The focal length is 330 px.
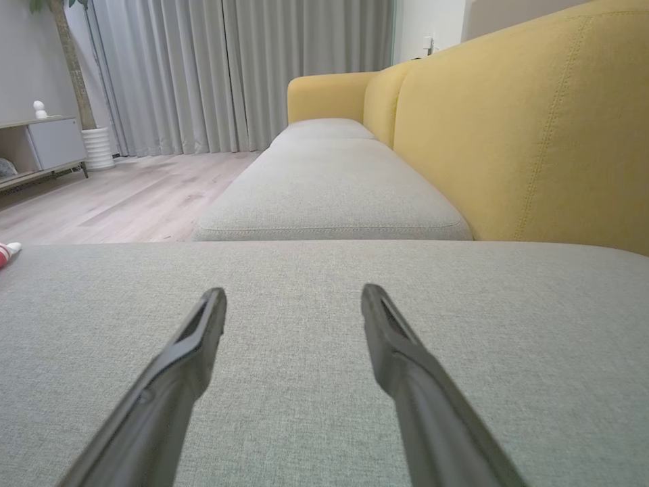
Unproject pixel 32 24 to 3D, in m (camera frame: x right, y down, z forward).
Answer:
(-2.403, -1.829, 2.557)

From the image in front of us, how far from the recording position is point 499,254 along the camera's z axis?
1.402 feet

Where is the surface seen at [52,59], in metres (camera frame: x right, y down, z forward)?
(-2.391, -1.634, 2.758)

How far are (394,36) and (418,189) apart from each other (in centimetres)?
310.8

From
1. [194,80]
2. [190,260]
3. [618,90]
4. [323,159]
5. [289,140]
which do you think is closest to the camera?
[190,260]

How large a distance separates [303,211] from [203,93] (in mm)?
3505

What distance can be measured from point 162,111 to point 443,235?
385.8 centimetres

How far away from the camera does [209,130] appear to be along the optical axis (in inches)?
145.59

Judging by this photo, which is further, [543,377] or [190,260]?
[190,260]

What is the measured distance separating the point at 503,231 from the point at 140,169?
326.2cm

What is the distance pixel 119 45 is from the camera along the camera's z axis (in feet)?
11.012

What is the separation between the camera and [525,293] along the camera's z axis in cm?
33.5

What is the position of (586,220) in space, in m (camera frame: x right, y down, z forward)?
(0.417, -0.036, 0.572)

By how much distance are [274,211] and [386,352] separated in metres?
0.608

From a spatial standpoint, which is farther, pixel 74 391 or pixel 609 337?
pixel 609 337

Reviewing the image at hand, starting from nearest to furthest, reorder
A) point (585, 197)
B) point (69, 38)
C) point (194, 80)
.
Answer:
1. point (585, 197)
2. point (69, 38)
3. point (194, 80)

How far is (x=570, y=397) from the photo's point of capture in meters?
0.222

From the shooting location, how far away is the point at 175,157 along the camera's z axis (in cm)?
360.6

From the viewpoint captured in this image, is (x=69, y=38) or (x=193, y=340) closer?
(x=193, y=340)

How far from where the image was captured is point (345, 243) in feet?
1.529

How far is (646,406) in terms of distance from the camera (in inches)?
8.58

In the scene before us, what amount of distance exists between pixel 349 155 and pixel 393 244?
2.384 feet

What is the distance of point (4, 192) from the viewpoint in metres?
2.372
